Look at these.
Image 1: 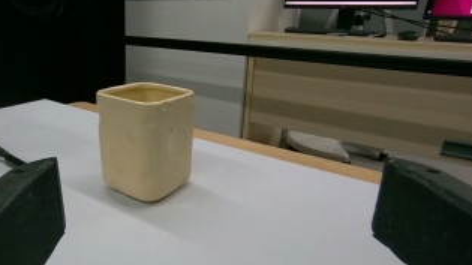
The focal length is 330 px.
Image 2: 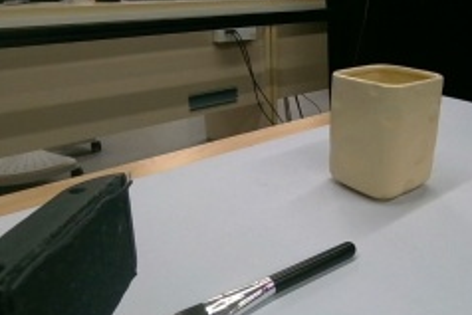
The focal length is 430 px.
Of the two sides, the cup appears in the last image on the right.
